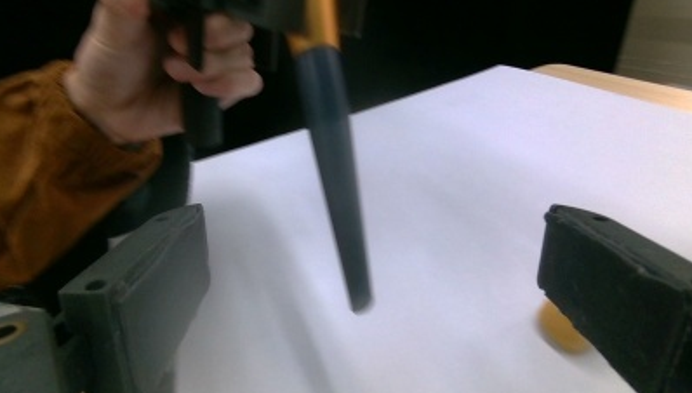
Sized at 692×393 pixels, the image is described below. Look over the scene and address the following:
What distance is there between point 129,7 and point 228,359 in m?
0.203

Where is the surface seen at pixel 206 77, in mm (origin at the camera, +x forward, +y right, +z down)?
(206, -77, -66)

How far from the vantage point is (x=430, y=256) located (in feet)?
0.914

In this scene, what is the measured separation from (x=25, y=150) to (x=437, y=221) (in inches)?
11.43

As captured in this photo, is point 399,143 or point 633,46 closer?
point 399,143

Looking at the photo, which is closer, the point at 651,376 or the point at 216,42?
the point at 651,376

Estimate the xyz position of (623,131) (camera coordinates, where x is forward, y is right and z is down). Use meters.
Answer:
(0.368, 0.269, -0.063)

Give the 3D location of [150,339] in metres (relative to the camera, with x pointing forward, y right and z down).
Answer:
(0.066, -0.034, 0.025)

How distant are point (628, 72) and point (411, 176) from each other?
4.534 ft

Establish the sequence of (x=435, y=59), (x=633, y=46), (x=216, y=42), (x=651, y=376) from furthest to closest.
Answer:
(x=633, y=46) → (x=435, y=59) → (x=216, y=42) → (x=651, y=376)

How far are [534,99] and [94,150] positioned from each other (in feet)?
1.503

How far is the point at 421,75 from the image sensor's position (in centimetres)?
111.4

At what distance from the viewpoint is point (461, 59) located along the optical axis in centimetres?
111.3

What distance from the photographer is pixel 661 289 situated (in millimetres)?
61

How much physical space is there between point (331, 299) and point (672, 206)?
0.835 feet

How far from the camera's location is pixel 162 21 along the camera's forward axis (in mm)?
198

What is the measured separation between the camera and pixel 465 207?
1.041 feet

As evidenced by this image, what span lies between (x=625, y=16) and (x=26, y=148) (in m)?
1.461

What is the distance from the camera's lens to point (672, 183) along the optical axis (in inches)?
11.57

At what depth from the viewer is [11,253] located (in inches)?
9.64

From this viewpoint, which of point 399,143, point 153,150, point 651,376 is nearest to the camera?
point 651,376

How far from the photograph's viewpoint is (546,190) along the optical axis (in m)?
0.315

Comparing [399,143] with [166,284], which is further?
[399,143]
